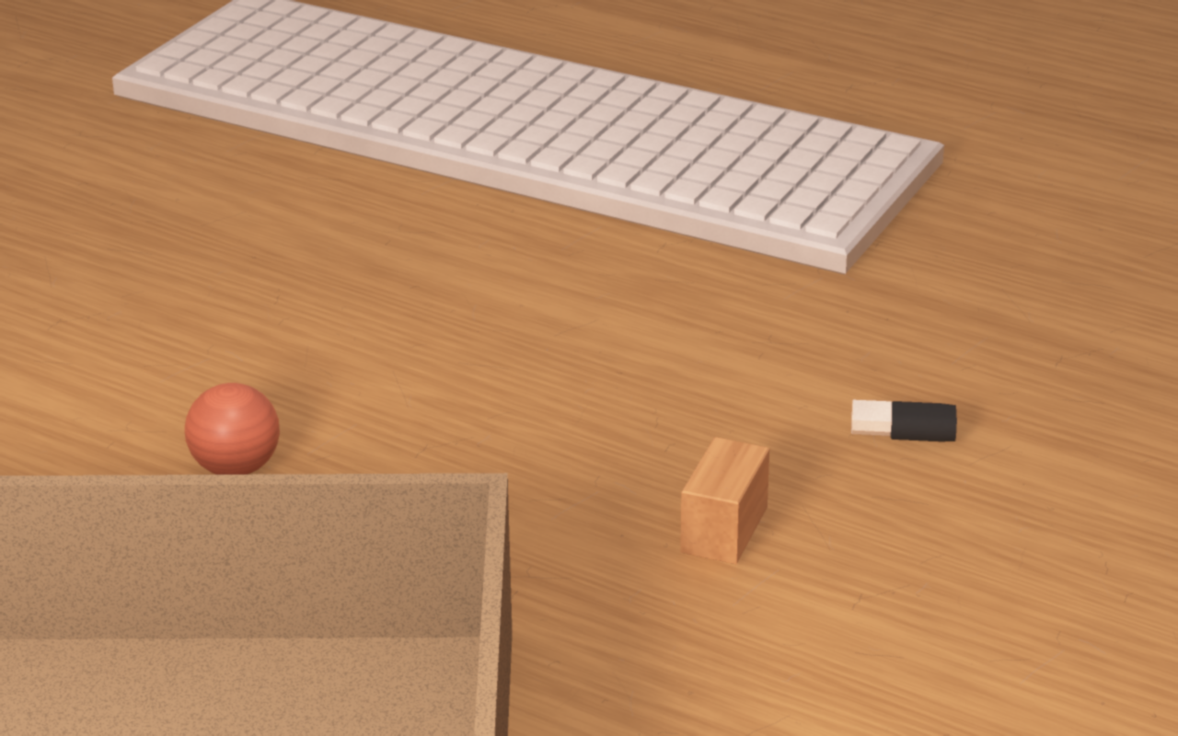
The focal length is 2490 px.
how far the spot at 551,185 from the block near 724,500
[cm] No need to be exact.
Approximately 31cm.
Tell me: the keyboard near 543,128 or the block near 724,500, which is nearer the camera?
The block.
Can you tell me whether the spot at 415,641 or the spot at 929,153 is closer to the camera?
The spot at 415,641.
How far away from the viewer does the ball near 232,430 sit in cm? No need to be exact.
Approximately 103cm.
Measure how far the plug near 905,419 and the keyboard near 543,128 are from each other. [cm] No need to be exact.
Approximately 31cm.
